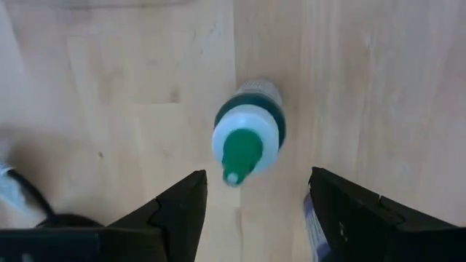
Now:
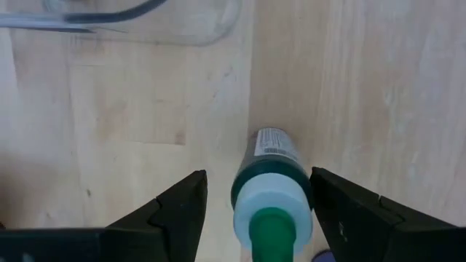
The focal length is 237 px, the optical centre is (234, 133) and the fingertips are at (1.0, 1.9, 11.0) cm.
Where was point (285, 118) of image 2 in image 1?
[270, 69]
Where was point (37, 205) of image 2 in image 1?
[59, 171]
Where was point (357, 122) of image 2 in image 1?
[339, 68]
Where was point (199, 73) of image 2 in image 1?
[184, 32]
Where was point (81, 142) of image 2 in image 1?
[87, 108]
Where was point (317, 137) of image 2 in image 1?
[301, 85]
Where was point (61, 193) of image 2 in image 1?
[77, 158]
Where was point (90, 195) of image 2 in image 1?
[102, 157]
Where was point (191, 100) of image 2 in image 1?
[180, 59]
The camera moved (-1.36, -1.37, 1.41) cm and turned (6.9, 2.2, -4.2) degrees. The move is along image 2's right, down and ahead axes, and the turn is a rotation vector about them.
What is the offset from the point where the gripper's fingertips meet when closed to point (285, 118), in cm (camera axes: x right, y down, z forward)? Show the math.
Same point in image 1: (270, 69)
Lens distortion: small
Corrected for the turn = (270, 69) rotated by (-6.9, -2.2, 4.2) degrees = (263, 101)
Parallax in x = 263 - 285 = -22 px
Pixels from centre = 263 - 234 = 29 px
Depth = (focal length * move right - pixels from centre * move ahead) / parallax = (237 * (-1.36) - 29 * 1.41) / (-22) = (-322.32 - 40.89) / (-22) = -363.21 / (-22) = 16.5 cm
Right of the camera = (x - centre x) * depth / focal length = (285 - 234) * 16.5 / 237 = 3.6 cm
Down from the camera = (y - centre y) * depth / focal length = (118 - 133) * 16.5 / 237 = -1.0 cm
Offset = (right, down, depth) - fingertips = (3.6, -1.0, 16.5) - (1.0, 1.9, 11.0) = (2.6, -2.9, 5.5) cm
Is that point where the fingertips would close? no
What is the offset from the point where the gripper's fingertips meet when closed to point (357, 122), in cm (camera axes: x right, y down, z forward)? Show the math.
Same point in image 1: (339, 68)
Lens distortion: small
Corrected for the turn = (339, 68) rotated by (-6.9, -2.2, 4.2) degrees = (329, 106)
Parallax in x = 329 - 357 = -28 px
Pixels from centre = 329 - 234 = 95 px
Depth = (focal length * move right - pixels from centre * move ahead) / parallax = (237 * (-1.36) - 95 * 1.41) / (-28) = (-322.32 - 133.95) / (-28) = -456.27 / (-28) = 16.3 cm
Right of the camera = (x - centre x) * depth / focal length = (357 - 234) * 16.3 / 237 = 8.5 cm
Down from the camera = (y - centre y) * depth / focal length = (122 - 133) * 16.3 / 237 = -0.8 cm
Offset = (right, down, depth) - fingertips = (8.5, -0.8, 16.3) - (1.0, 1.9, 11.0) = (7.5, -2.7, 5.3) cm
Is that point where the fingertips would close? no
